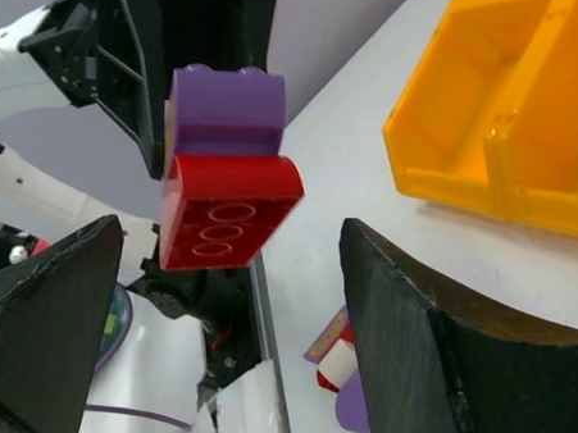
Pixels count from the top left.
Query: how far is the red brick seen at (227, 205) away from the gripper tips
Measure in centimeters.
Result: 2.1 centimetres
